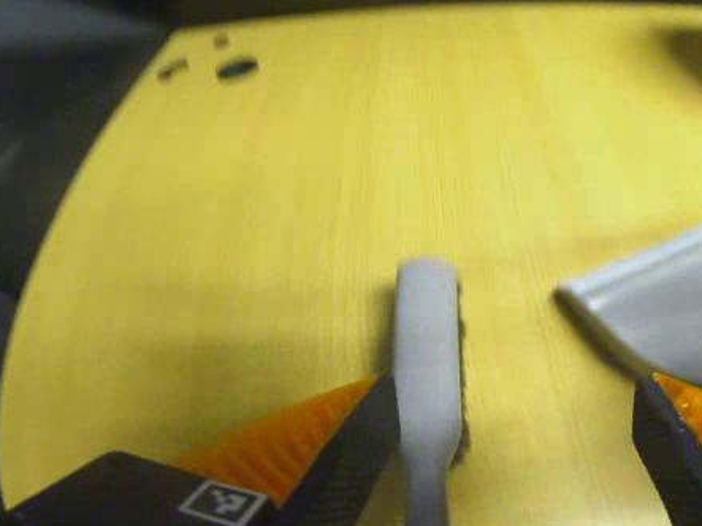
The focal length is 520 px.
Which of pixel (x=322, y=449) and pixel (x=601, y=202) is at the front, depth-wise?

Pixel (x=322, y=449).

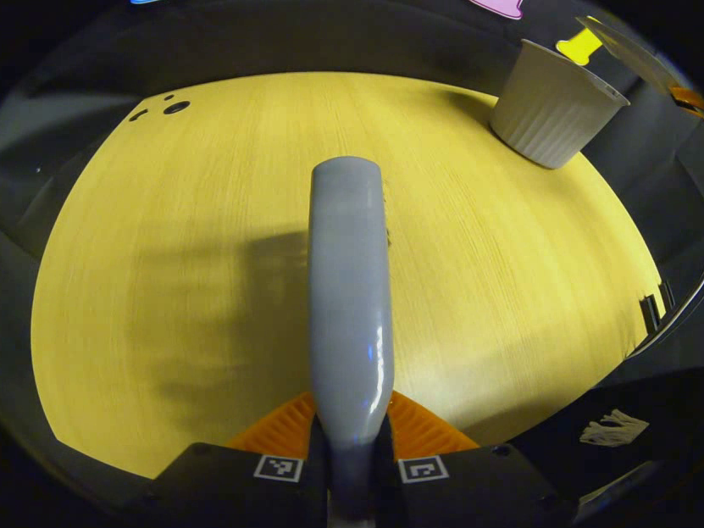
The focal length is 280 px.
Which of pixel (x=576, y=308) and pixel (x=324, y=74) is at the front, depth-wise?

Pixel (x=576, y=308).

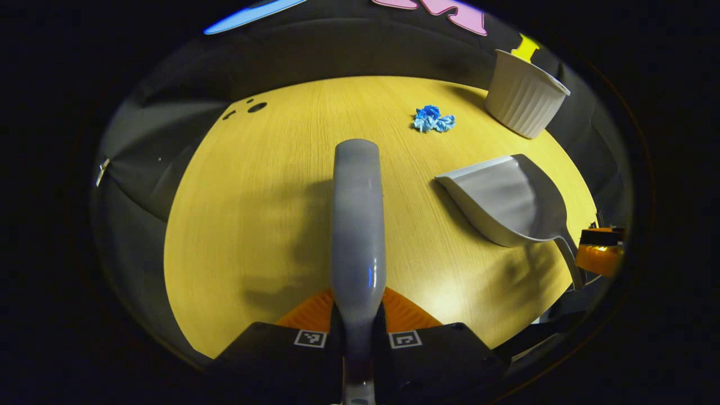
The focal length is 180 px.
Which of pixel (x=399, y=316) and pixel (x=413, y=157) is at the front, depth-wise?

Pixel (x=399, y=316).

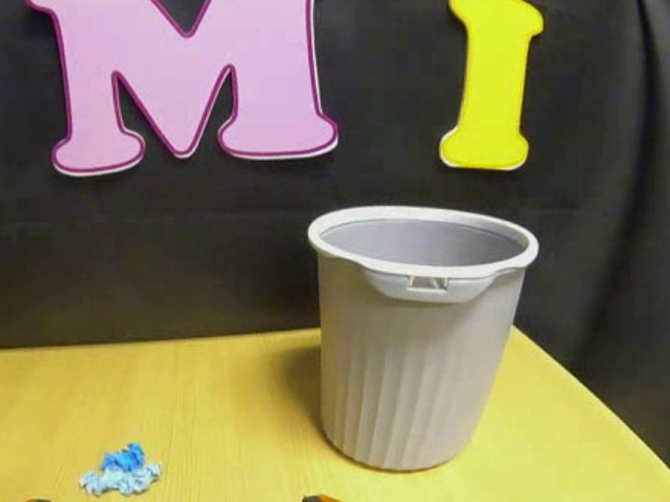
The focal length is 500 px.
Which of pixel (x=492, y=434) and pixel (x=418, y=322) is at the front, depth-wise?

Pixel (x=418, y=322).

